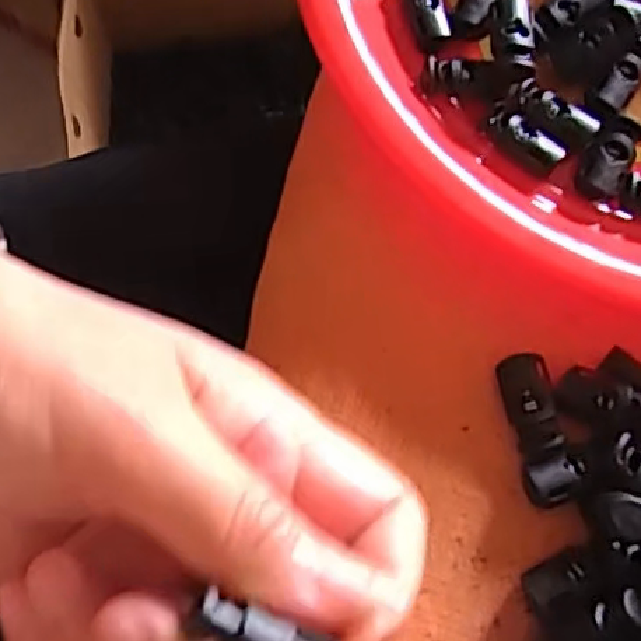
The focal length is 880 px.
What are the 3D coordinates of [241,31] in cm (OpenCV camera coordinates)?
(-7.0, -25.5, 75.4)

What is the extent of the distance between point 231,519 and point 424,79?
0.166 metres

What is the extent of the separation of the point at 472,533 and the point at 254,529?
101 mm

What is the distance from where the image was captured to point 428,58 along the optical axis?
0.272m

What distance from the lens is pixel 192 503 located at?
0.524ft

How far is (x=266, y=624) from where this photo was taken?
160 mm

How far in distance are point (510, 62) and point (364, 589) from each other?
16.8cm

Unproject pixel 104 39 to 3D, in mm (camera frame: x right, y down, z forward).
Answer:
(-191, -248, 754)

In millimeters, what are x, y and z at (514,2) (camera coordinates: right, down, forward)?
(61, -100, 267)

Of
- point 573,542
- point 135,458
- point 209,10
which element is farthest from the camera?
point 209,10

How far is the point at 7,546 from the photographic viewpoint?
17.7cm

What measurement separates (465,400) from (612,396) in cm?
4.0

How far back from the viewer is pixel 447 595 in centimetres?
24.3

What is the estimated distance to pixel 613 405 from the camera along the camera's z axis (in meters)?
0.246

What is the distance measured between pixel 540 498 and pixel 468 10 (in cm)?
15.1

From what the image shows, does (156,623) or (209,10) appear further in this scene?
(209,10)

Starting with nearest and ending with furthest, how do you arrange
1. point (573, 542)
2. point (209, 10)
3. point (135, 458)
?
point (135, 458), point (573, 542), point (209, 10)

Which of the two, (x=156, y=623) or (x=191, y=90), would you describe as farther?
(x=191, y=90)

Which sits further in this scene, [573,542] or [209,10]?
[209,10]

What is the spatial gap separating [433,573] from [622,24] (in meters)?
0.174

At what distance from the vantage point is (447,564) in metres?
0.245

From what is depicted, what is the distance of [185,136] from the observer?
83.4 centimetres

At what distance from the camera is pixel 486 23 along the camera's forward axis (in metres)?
0.274
